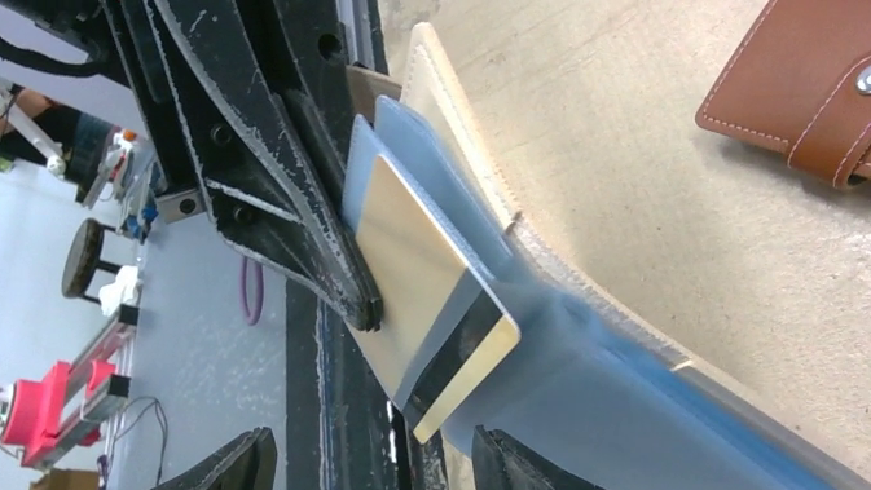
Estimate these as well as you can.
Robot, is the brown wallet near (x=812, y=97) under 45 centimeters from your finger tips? yes
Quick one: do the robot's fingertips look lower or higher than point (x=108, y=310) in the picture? lower
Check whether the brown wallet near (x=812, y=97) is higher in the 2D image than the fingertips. yes
